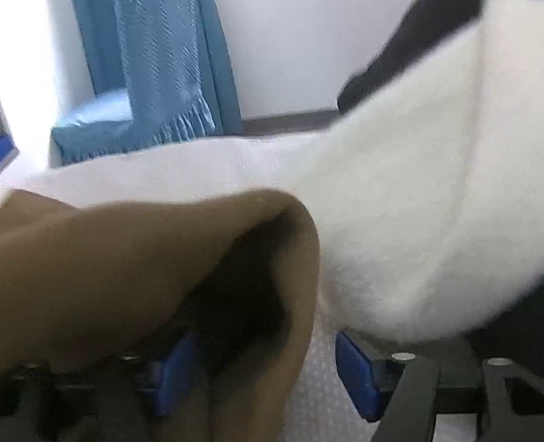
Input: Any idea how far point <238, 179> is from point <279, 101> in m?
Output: The real-world distance between point <238, 179> and point <279, 101> is approximately 1.76m.
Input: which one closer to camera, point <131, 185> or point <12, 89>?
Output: Checking point <131, 185> against point <12, 89>, the one with less depth is point <131, 185>.
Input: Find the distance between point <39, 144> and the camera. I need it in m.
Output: In camera coordinates, point <39, 144> has a depth of 1.32m.
